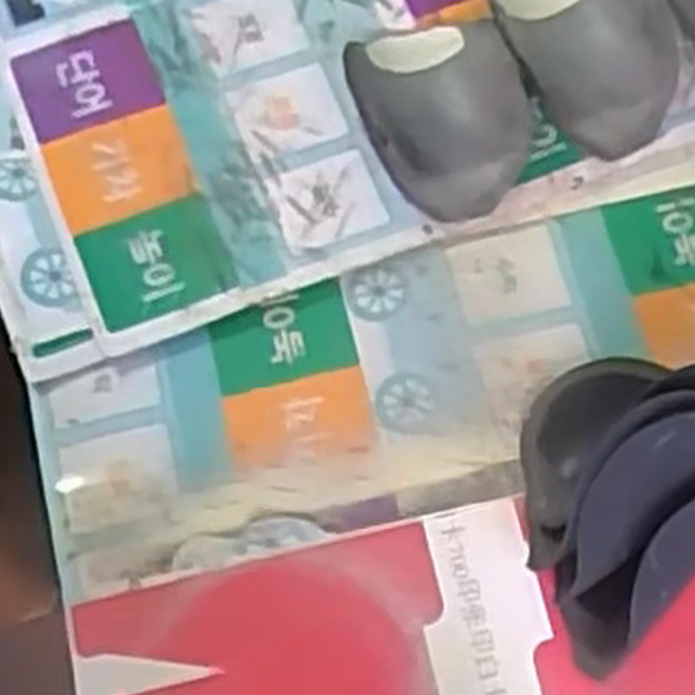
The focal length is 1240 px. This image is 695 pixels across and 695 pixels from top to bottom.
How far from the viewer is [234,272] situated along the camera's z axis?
81.1 centimetres

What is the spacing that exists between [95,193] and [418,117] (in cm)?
21.5

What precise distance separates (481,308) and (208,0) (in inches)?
11.57

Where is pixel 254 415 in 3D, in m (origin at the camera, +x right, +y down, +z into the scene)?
(-0.057, 0.043, 0.774)

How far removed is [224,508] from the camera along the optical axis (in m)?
0.742

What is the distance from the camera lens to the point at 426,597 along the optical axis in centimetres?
70.6

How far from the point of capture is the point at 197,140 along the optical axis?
85.2 cm

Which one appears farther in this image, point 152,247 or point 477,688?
point 152,247

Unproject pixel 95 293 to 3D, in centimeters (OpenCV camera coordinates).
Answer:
(-15.8, -3.1, 81.2)

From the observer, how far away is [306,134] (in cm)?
84.9

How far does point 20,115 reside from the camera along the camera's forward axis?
87.6 centimetres

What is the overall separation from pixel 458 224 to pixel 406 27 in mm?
159

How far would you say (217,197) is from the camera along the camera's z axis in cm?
83.3

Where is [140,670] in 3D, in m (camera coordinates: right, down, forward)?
(-0.118, 0.184, 0.698)

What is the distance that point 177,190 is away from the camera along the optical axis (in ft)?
2.761

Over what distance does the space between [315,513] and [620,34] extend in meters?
0.383

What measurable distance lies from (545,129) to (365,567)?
32.0 centimetres

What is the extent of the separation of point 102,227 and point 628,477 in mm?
381

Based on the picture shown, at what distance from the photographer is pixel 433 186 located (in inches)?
32.43
